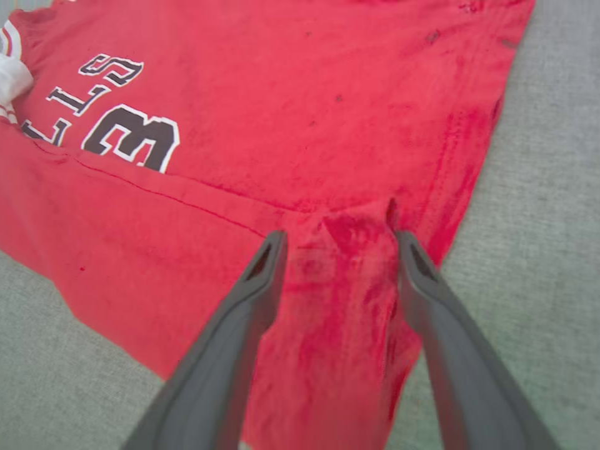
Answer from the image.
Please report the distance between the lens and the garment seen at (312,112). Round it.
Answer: 16 centimeters.
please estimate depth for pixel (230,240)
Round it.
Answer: 14 centimeters.
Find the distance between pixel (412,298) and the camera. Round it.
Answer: 8 centimeters.
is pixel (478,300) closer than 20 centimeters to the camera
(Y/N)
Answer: Y.
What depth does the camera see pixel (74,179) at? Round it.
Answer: 19 centimeters.
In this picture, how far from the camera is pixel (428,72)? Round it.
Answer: 15 centimeters.
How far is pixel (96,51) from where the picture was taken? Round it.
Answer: 26 centimeters.
